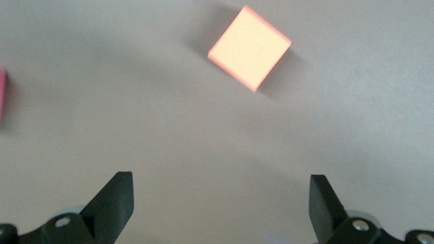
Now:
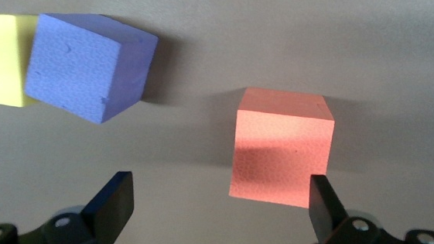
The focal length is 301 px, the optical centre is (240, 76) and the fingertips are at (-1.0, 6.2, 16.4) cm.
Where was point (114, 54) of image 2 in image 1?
out of view
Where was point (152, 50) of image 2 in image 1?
out of view
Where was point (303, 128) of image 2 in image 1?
[271, 37]
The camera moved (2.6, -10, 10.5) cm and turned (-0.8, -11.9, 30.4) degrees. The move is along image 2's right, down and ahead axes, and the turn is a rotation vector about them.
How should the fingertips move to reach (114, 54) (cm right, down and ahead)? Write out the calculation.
Match in image 1: out of view, so can't triangulate
Depth by eye ≈ 19.0 cm
Right of the camera = (x − centre x) × depth ÷ focal length = (114 − 240) × 19.0 ÷ 301 = -8.0 cm
Down from the camera = (y − centre y) × depth ÷ focal length = (54 − 76) × 19.0 ÷ 301 = -1.4 cm
From the fingertips = (right, down, depth) − fingertips = (-8.0, -1.4, 19.0) − (-1.0, 6.2, 16.4) = (-7.0, -7.6, 2.6) cm
Between the fingers? no
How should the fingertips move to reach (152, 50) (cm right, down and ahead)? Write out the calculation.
Match in image 1: out of view, so can't triangulate
Depth by eye ≈ 24.4 cm
Right of the camera = (x − centre x) × depth ÷ focal length = (152 − 240) × 24.4 ÷ 301 = -7.1 cm
Down from the camera = (y − centre y) × depth ÷ focal length = (50 − 76) × 24.4 ÷ 301 = -2.1 cm
From the fingertips = (right, down, depth) − fingertips = (-7.1, -2.1, 24.4) − (-1.0, 6.2, 16.4) = (-6.1, -8.3, 8.0) cm
Between the fingers? no
